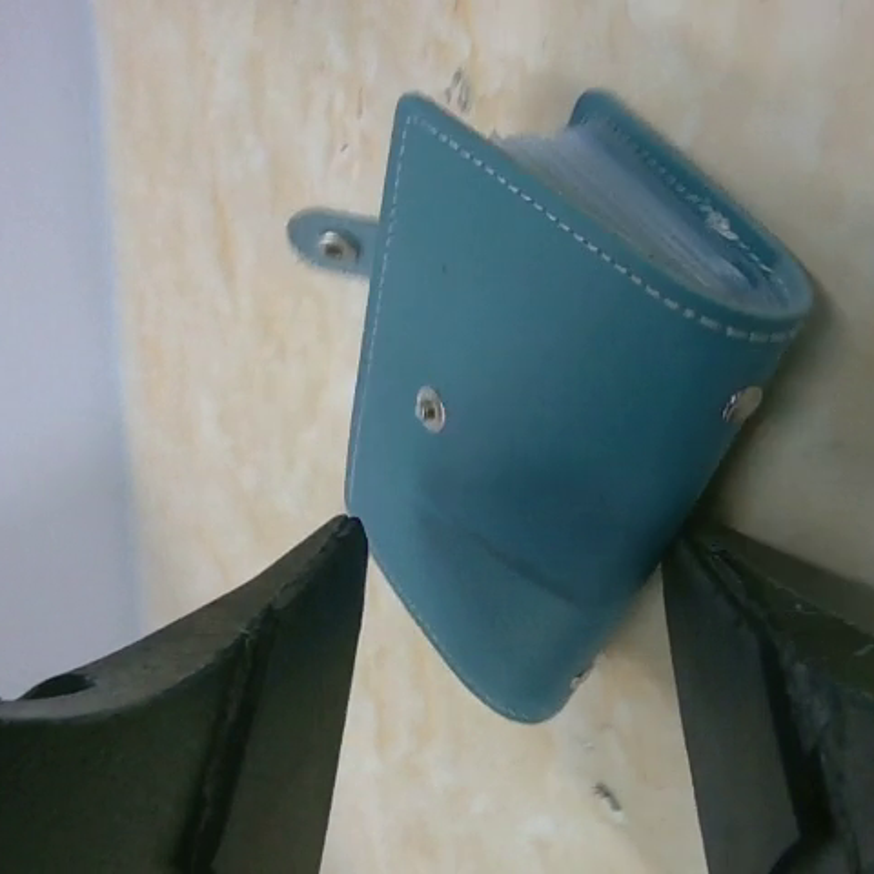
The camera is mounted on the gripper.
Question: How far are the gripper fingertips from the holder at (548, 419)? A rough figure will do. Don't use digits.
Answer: three centimetres

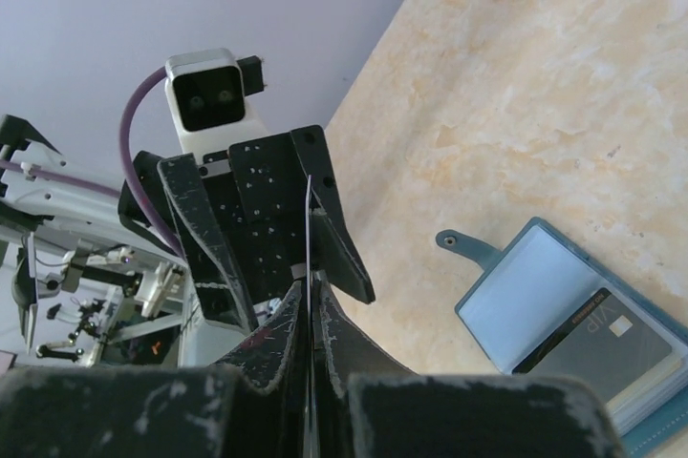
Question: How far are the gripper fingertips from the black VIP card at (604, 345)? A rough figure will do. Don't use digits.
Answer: twenty centimetres

